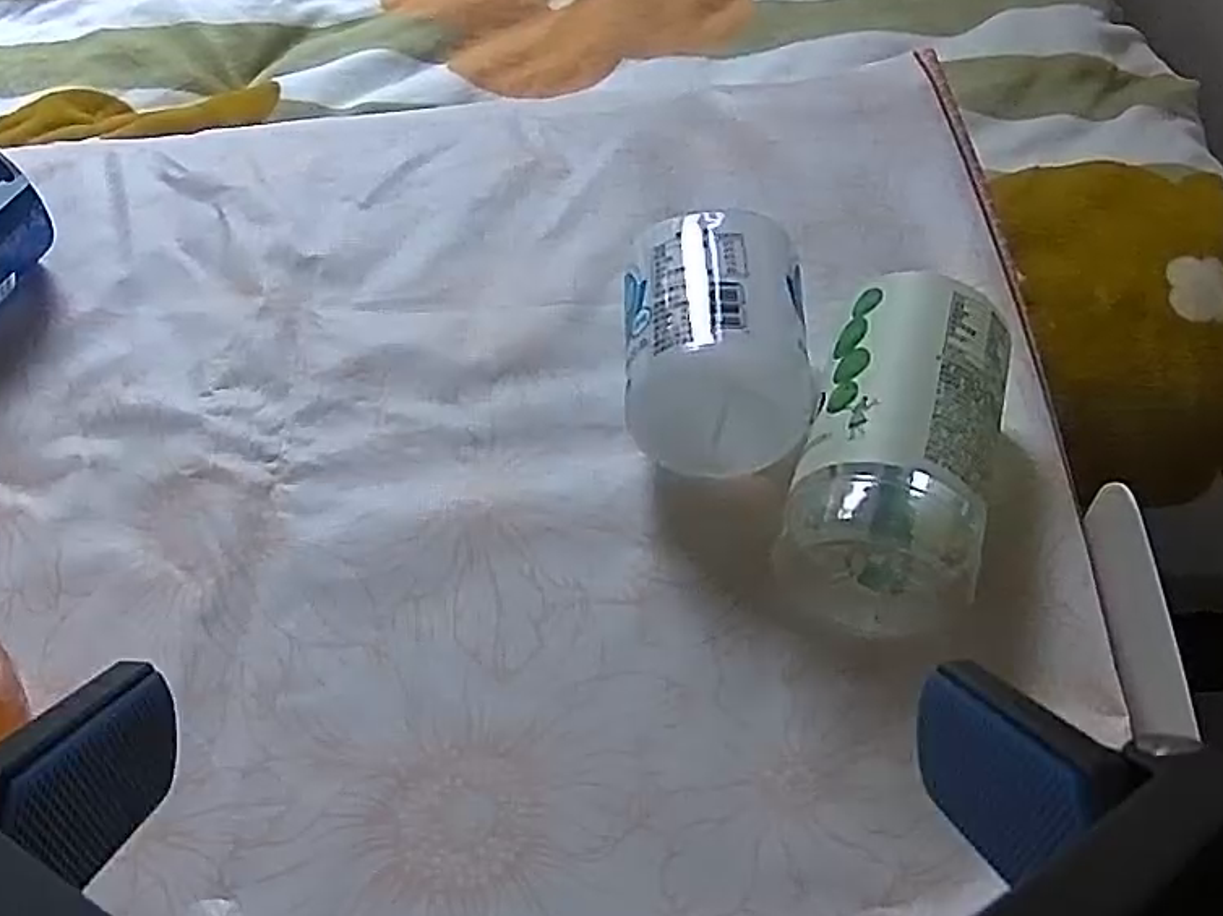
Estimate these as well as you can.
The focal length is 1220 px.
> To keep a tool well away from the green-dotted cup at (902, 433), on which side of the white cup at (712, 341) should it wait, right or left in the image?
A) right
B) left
B
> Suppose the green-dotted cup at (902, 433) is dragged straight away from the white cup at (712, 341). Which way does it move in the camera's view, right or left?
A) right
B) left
A
